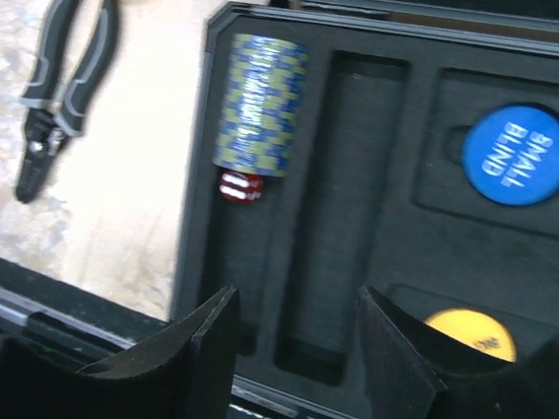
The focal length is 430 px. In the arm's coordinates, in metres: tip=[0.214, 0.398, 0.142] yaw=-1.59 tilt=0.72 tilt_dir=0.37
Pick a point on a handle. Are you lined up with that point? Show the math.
Handle: pixel (61, 12)
Spot straight below the gripper: (353, 239)
Error right in the image ≈ -0.212 m
Error up in the image ≈ 0.149 m
Image right, in the arm's axes = (cos(yaw), sin(yaw)) = (cos(-1.59), sin(-1.59)) = (-0.019, -1.000)
Image up, in the arm's axes = (-sin(yaw), cos(yaw)) = (1.000, -0.019)
Move = error right × image right + error up × image up = -0.212 × (-0.019, -1.000) + 0.149 × (1.000, -0.019) = (0.153, 0.209) m
Goal = tip + move = (0.214, 0.398) + (0.153, 0.209) = (0.367, 0.607) m
Distance to move = √(0.153² + 0.209²) = 0.259 m
Lined up (within 0.02 m)? 0.259 ≥ 0.02, so no
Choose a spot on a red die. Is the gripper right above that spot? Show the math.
Red die: pixel (241, 186)
Spot straight below the gripper: (353, 239)
Error right in the image ≈ -0.061 m
Error up in the image ≈ 0.030 m
Image right, in the arm's axes = (cos(yaw), sin(yaw)) = (cos(-1.59), sin(-1.59)) = (-0.019, -1.000)
Image up, in the arm's axes = (-sin(yaw), cos(yaw)) = (1.000, -0.019)
Move = error right × image right + error up × image up = -0.061 × (-0.019, -1.000) + 0.030 × (1.000, -0.019) = (0.031, 0.060) m
Goal = tip + move = (0.214, 0.398) + (0.031, 0.060) = (0.245, 0.458) m
Distance to move = √(0.031² + 0.060²) = 0.068 m
Lined up (within 0.02 m)? 0.068 ≥ 0.02, so no
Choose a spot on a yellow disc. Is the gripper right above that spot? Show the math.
Yellow disc: pixel (464, 324)
Spot straight below the gripper: (353, 239)
Error right in the image ≈ 0.060 m
Error up in the image ≈ -0.043 m
Image right, in the arm's axes = (cos(yaw), sin(yaw)) = (cos(-1.59), sin(-1.59)) = (-0.019, -1.000)
Image up, in the arm's axes = (-sin(yaw), cos(yaw)) = (1.000, -0.019)
Move = error right × image right + error up × image up = 0.060 × (-0.019, -1.000) + (-0.043) × (1.000, -0.019) = (-0.044, -0.059) m
Goal = tip + move = (0.214, 0.398) + (-0.044, -0.059) = (0.170, 0.339) m
Distance to move = √((-0.044)² + (-0.059)²) = 0.074 m
Lined up (within 0.02 m)? 0.074 ≥ 0.02, so no
